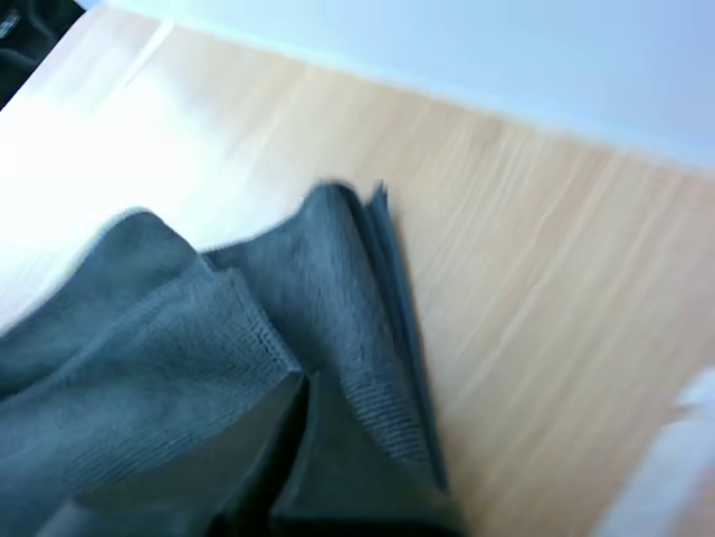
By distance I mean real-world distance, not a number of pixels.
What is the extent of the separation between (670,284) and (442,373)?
6.7 centimetres

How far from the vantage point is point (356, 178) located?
183 millimetres

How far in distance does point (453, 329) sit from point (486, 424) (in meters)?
0.031

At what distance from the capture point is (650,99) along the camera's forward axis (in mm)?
131

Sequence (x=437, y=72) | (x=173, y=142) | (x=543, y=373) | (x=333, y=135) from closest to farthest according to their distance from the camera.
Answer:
(x=543, y=373) < (x=437, y=72) < (x=333, y=135) < (x=173, y=142)

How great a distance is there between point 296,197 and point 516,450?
137 mm

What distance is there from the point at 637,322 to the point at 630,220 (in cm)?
3.0

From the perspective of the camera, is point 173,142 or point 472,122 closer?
point 472,122

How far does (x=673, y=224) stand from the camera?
119mm

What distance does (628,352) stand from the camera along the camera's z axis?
11.3cm

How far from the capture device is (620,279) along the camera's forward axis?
4.75 inches

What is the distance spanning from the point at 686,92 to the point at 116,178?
0.316 m

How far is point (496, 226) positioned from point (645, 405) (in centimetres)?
6.6

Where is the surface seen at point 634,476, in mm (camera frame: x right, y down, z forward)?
(65, 49, 103)

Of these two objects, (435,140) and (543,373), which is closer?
(543,373)

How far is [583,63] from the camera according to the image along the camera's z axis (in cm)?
14.3

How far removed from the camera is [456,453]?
126mm

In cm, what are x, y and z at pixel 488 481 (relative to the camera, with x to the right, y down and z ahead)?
(3.5, 5.8, 11.9)

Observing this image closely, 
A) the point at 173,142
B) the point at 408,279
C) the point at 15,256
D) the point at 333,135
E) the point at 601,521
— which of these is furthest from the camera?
the point at 15,256

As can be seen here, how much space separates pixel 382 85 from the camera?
0.194 metres

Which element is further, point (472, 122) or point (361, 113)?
point (361, 113)

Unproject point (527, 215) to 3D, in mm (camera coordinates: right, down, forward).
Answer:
(53, -18, 139)

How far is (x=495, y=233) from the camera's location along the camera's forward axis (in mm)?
143
